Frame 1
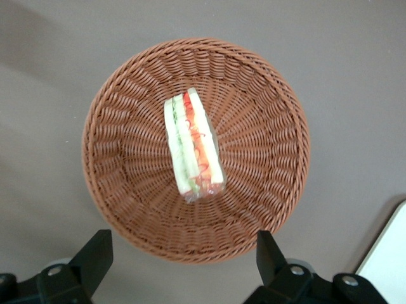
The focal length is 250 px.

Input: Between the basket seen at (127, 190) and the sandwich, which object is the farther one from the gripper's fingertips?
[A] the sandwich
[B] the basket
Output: [B]
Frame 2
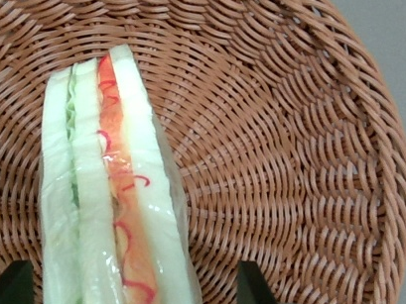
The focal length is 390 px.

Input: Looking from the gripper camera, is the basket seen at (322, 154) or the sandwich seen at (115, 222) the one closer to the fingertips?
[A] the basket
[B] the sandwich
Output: [B]
